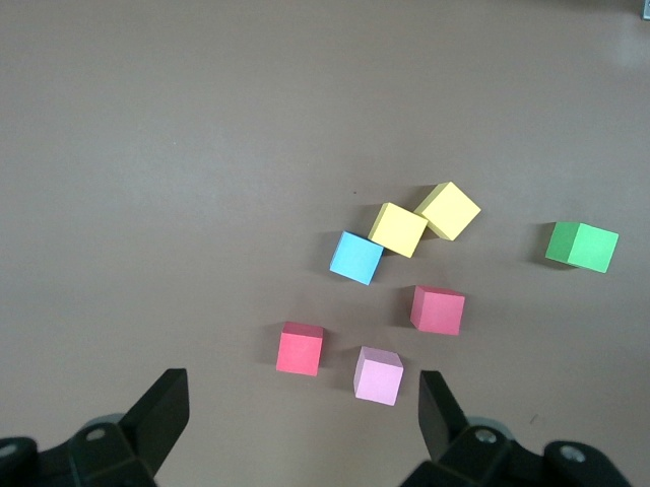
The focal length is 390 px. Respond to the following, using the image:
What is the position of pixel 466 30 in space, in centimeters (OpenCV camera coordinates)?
(21.3, -33.5, 60.2)

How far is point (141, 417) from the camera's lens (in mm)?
116

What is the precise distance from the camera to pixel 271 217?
0.62m

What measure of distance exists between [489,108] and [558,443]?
0.61m

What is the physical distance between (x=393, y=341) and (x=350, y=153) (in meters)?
0.31

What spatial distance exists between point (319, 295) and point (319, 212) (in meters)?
0.13

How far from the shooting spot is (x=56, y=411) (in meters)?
0.65

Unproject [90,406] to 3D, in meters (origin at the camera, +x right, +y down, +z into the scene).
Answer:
(-0.393, 0.263, 0.646)

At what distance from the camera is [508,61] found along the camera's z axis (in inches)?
23.85

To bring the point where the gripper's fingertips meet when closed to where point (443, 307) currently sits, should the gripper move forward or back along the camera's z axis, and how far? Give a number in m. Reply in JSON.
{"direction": "forward", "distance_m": 0.409}

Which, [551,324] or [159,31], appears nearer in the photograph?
[159,31]

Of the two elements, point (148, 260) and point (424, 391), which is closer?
point (424, 391)

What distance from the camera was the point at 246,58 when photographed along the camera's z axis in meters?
0.60

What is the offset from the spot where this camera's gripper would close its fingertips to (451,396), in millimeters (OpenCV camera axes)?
(50, -15, -38)

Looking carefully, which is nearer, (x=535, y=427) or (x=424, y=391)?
(x=424, y=391)

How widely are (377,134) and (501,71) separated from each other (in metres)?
0.22

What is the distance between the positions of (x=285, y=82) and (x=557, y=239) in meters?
0.49

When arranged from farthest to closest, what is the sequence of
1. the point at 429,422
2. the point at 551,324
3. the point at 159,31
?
1. the point at 551,324
2. the point at 159,31
3. the point at 429,422

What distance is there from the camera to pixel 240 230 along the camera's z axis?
624mm

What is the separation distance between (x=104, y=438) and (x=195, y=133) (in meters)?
0.58

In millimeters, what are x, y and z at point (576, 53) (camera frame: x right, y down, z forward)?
(385, -302, 605)

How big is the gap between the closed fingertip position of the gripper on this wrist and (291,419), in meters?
0.54

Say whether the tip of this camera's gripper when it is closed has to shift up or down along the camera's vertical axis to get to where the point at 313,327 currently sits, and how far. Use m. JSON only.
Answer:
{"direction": "down", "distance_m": 0.065}

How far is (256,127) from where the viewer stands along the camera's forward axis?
0.61m

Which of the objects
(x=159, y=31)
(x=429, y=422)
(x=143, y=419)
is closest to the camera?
(x=143, y=419)

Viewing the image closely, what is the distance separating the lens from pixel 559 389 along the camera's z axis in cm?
64.9

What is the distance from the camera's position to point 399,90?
1.996 ft
